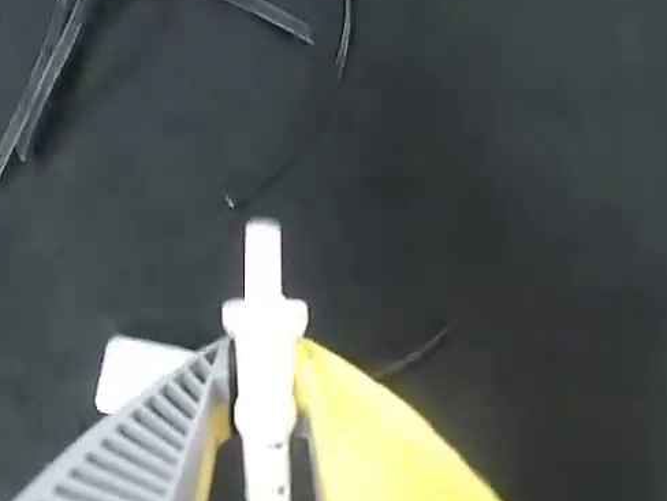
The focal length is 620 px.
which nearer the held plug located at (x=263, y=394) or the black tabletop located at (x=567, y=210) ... The held plug.
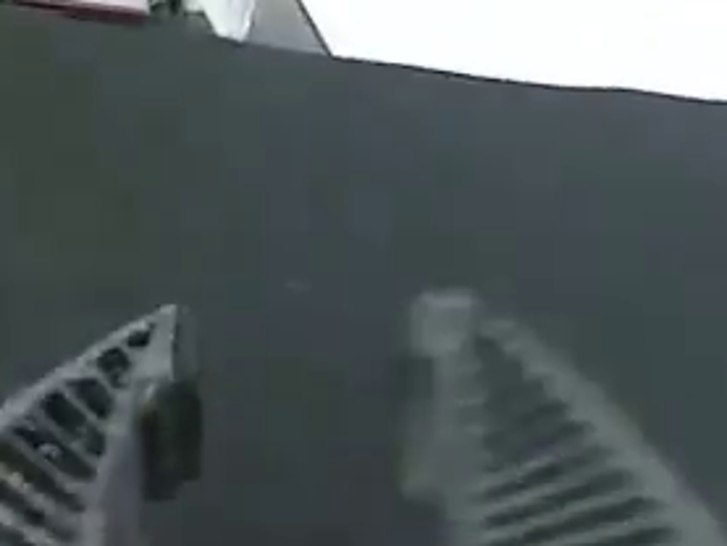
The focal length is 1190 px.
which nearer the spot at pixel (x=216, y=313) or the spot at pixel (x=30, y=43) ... The spot at pixel (x=216, y=313).
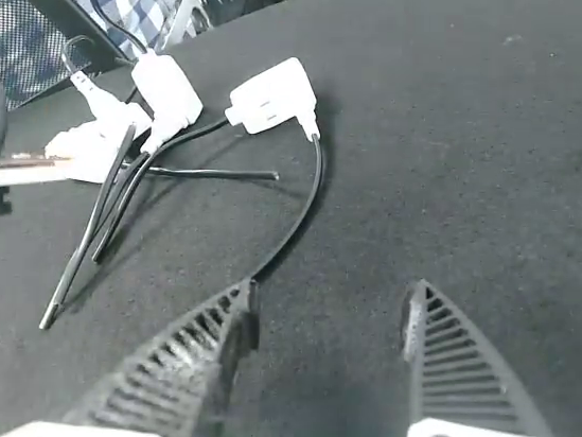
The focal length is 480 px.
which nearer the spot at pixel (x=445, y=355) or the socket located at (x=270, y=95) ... The spot at pixel (x=445, y=355).
